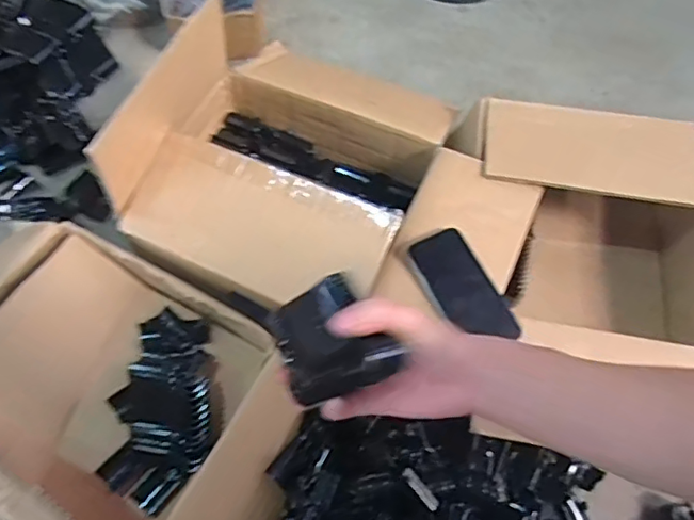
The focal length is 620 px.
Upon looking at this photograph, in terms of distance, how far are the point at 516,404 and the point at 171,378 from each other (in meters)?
0.372

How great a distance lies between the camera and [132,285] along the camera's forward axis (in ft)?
2.427

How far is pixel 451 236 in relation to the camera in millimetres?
713

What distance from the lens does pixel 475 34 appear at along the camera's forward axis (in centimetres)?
104.0

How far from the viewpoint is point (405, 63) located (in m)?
1.028

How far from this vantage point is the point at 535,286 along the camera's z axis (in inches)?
32.06

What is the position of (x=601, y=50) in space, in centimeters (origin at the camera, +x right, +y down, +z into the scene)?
(42.3, -34.9, 105.3)

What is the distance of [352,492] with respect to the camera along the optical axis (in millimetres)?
617

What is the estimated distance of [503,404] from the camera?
0.453 m

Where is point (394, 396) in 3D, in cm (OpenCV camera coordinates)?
(3.6, 10.3, 47.0)

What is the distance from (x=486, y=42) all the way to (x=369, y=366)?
0.778 m

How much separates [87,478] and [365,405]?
33.9 centimetres

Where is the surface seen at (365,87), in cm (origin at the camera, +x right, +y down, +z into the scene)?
(2.5, -24.2, 87.2)

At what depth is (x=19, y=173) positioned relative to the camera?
0.906 m

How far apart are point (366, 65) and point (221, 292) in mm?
512

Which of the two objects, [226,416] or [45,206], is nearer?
[226,416]

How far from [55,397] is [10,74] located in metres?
0.532

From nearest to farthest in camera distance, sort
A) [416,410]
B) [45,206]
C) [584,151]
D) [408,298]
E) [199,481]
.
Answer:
[416,410] < [199,481] < [408,298] < [584,151] < [45,206]

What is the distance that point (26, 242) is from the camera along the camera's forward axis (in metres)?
0.735

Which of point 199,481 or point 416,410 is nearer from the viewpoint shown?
point 416,410

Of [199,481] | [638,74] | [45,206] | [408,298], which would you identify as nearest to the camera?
[199,481]

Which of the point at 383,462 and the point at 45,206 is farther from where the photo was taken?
the point at 45,206

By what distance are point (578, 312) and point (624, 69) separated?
450 mm
